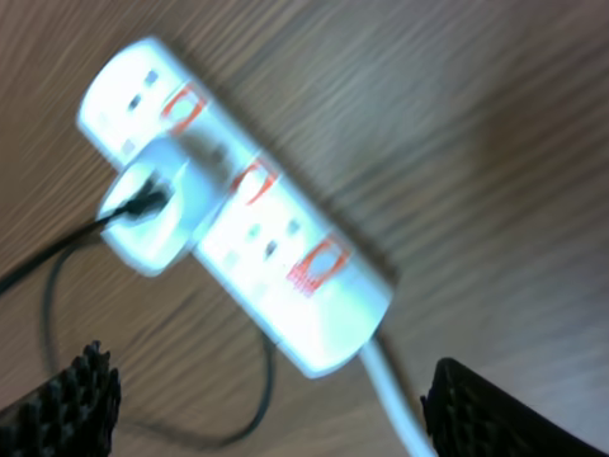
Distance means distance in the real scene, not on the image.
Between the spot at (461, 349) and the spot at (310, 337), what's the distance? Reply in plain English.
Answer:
I get 8.2 cm.
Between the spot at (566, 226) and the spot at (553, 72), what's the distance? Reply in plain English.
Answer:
I get 7.0 cm.
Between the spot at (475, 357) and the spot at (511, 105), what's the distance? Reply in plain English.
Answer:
I get 13.1 cm.
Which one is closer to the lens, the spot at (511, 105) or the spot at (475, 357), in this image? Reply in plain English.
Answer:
Should be the spot at (511, 105).
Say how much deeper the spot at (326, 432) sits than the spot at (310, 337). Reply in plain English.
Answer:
4.5 cm, approximately.
